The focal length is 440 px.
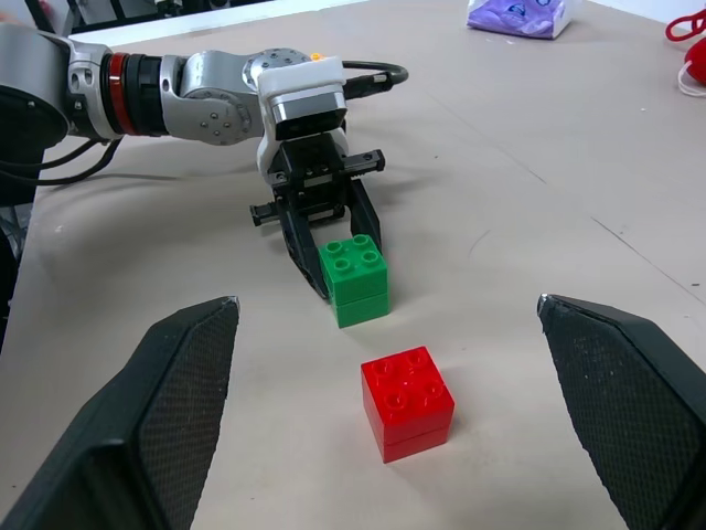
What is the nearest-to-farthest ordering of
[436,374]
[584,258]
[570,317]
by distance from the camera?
[570,317], [436,374], [584,258]

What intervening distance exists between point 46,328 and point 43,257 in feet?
0.240

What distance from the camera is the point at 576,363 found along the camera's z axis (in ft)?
0.286

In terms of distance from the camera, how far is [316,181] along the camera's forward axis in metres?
0.283

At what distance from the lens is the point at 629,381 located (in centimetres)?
7.1

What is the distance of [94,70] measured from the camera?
0.959 ft

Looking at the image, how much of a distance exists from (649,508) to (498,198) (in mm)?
283

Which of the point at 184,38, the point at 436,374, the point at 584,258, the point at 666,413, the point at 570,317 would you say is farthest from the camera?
the point at 184,38

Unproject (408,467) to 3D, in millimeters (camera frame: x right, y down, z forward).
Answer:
(26, 88, 188)

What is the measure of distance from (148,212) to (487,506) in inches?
11.84

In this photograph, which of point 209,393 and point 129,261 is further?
point 129,261

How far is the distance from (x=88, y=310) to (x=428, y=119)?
333 millimetres

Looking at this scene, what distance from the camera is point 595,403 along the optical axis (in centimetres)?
8.1

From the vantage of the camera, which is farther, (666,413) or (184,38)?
(184,38)

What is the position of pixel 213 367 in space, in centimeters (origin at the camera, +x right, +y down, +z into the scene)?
(-2.6, 2.0, 8.4)

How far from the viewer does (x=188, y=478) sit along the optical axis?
0.070m

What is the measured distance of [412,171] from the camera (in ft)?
1.183

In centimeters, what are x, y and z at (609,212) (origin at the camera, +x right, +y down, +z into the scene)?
(18.4, -3.6, 30.8)

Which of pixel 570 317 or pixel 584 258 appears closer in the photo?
pixel 570 317

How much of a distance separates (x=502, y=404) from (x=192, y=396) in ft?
0.561

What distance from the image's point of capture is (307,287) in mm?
271

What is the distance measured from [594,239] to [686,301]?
64mm

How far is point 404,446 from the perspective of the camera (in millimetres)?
181
